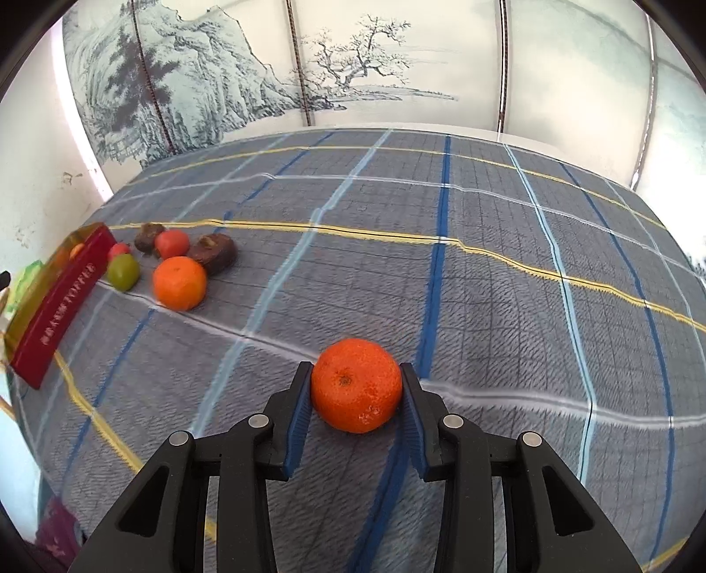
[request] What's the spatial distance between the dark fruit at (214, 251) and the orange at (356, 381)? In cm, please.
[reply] 15.4cm.
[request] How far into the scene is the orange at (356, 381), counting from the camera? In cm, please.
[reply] 9.9cm.
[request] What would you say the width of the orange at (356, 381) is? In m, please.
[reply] 0.036m.
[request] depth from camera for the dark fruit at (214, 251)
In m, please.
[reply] 0.186m.
